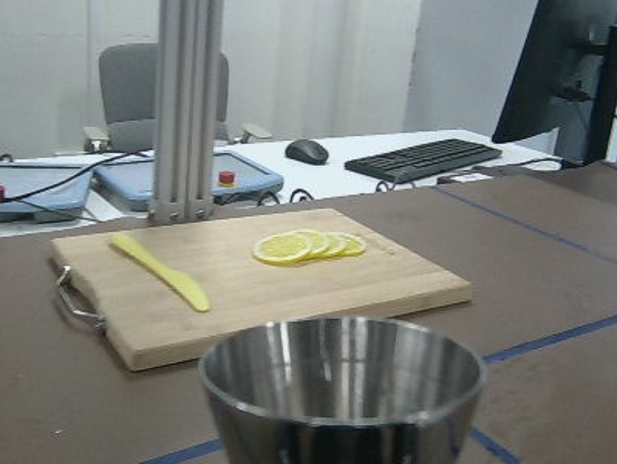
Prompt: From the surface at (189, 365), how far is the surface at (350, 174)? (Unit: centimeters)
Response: Close to 89.7 cm.

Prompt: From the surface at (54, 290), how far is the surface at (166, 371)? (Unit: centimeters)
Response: Close to 16.3 cm.

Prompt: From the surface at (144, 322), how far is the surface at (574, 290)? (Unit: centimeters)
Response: Close to 45.4 cm.

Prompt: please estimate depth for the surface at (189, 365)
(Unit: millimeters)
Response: It's roughly 533 mm from the lens.

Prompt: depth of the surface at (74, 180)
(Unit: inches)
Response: About 44.9 in from the camera.

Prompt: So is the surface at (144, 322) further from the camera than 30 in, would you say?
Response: no

